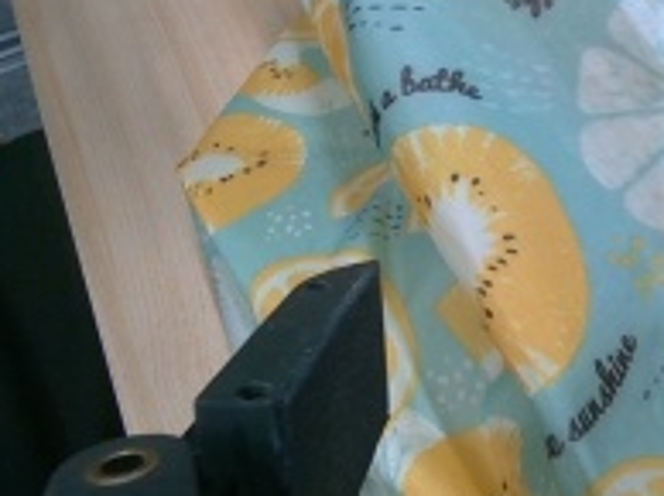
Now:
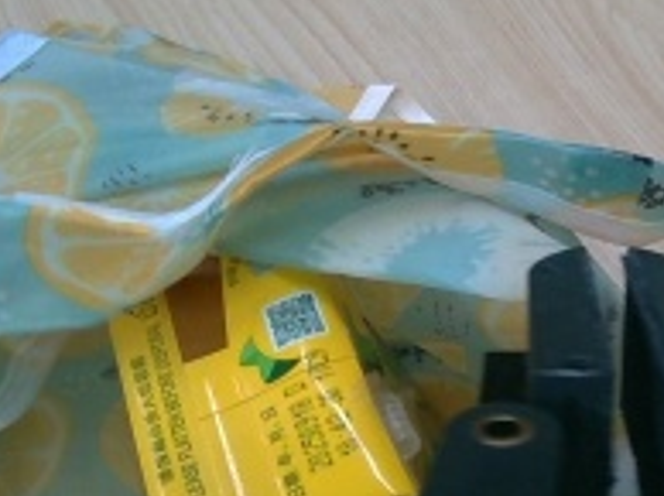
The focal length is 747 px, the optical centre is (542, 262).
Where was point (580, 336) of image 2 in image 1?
on the gripper
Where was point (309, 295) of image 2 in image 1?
out of view
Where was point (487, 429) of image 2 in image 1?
on the gripper
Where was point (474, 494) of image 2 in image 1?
on the gripper
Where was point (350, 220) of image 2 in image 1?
out of view
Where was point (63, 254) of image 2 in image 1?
out of view
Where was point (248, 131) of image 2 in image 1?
out of view
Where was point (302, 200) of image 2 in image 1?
out of view
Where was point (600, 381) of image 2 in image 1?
on the gripper
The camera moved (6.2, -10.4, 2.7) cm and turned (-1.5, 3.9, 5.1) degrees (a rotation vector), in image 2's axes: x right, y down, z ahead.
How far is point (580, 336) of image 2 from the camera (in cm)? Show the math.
Same point in image 1: it moves with the camera, so can't triangulate
Estimated depth ≈ 8.2 cm
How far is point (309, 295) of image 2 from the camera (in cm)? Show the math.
Same point in image 1: out of view, so can't triangulate
Estimated depth ≈ 11.9 cm
